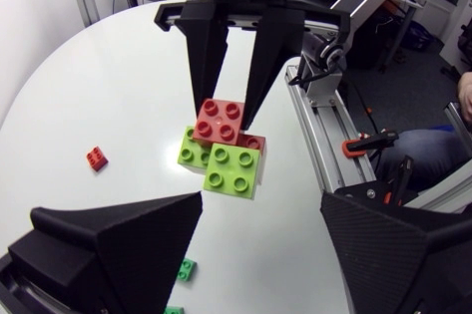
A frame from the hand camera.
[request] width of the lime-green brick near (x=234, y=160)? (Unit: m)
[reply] 0.031 m.
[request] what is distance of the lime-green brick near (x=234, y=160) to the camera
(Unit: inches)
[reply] 5.6 in.
